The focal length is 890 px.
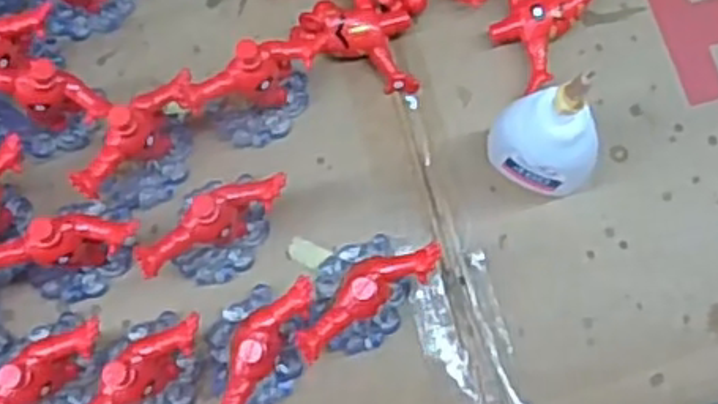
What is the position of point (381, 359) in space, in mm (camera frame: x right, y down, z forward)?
(8, 52, 307)

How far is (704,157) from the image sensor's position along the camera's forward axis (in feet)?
1.031

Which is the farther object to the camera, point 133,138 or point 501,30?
point 501,30

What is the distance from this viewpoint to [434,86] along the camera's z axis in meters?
0.325

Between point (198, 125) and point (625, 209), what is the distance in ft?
0.509

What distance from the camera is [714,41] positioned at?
0.323 meters

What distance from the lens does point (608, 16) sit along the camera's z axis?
12.90 inches

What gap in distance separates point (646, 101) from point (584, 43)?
0.102 ft

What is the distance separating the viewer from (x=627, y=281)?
307 millimetres

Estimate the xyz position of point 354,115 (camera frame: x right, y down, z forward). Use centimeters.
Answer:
(-0.2, -3.2, 32.3)

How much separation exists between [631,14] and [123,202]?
0.197m

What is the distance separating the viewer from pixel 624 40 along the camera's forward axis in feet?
1.064

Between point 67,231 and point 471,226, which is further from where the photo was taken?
point 471,226

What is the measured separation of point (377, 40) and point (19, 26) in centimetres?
12.2

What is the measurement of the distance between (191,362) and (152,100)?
0.291 feet

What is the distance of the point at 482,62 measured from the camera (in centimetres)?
32.5

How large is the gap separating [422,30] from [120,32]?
11.3 cm

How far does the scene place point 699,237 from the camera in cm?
30.9

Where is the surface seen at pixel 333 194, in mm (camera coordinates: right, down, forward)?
(-9, -3, 318)

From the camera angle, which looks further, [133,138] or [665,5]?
[665,5]

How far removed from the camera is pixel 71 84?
11.45 inches
